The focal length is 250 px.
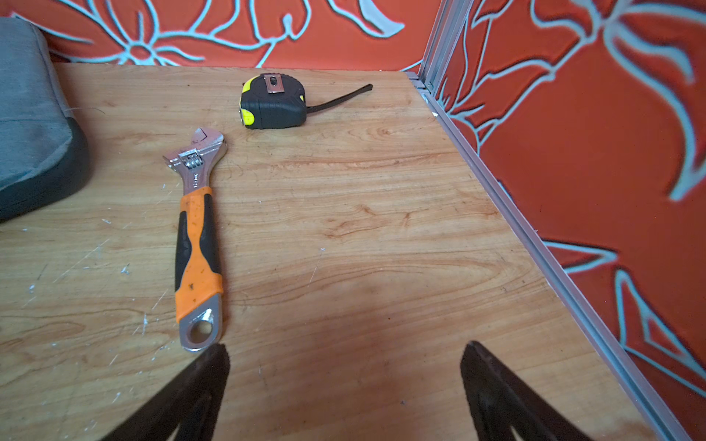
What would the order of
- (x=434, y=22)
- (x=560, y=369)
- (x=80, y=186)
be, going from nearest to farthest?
(x=560, y=369)
(x=80, y=186)
(x=434, y=22)

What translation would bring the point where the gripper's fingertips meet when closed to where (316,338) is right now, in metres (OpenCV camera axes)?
(-0.021, 0.026, 0.072)

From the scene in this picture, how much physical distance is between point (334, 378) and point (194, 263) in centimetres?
12.1

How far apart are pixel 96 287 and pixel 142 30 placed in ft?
1.147

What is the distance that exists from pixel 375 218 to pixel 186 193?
17.0 cm

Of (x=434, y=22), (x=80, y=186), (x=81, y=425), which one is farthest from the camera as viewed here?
(x=434, y=22)

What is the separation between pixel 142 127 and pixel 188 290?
213mm

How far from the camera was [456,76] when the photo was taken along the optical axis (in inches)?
15.88

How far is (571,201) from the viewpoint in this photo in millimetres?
260

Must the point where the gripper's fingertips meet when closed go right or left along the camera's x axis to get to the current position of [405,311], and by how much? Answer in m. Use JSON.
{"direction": "right", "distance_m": 0.043}

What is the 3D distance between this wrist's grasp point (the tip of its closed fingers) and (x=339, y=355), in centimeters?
7.6

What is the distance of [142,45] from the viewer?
1.151ft

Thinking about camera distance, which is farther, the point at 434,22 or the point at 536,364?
the point at 434,22

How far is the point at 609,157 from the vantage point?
0.745 feet

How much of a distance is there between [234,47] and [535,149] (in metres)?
0.436

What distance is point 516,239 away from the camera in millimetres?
240

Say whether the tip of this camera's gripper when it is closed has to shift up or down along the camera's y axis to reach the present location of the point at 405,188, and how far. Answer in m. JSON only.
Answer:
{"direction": "up", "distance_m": 0.078}

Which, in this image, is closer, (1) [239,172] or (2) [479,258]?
(2) [479,258]

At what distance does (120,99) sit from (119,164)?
120 millimetres

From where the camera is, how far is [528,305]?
0.657 ft

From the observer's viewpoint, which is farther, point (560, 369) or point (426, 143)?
point (426, 143)

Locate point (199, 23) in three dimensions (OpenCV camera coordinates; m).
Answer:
(-0.206, -0.254, 0.347)

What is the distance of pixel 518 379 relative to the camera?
0.073m

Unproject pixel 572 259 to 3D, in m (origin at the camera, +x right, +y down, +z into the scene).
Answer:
(0.243, 0.043, 0.265)

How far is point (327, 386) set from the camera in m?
0.152

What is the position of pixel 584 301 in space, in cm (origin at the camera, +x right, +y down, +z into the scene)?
(24.6, 8.2, 25.5)

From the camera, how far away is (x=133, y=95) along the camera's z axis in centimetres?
30.7
